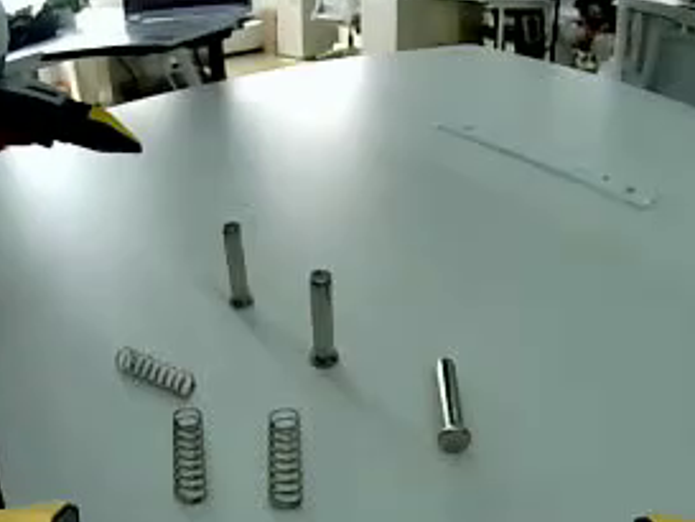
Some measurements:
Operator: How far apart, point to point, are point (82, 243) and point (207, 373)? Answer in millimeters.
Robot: It comes to 208 millimeters.
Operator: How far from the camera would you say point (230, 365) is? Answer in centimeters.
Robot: It's roughly 30.2 centimeters from the lens.
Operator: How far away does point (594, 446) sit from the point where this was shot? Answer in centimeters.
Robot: Depth: 24.7 centimeters.
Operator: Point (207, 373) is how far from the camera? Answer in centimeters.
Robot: It's 29.6 centimeters away.
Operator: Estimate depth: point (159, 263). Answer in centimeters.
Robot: Its depth is about 39.4 centimeters.
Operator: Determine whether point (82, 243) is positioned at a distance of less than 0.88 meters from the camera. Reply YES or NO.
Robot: YES
